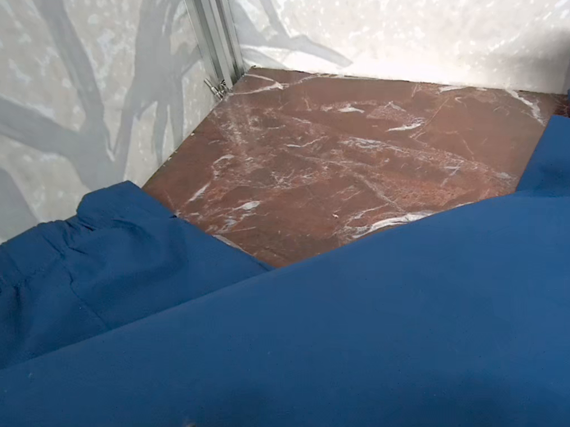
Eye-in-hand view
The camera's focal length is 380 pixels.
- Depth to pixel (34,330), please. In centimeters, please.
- 23.6 centimeters.
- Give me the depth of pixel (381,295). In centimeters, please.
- 15.1 centimeters.
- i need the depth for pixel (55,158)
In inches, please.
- 13.5 inches.
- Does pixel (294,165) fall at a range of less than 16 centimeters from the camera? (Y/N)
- N.
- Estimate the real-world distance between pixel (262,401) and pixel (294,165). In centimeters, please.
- 20.2 centimeters.
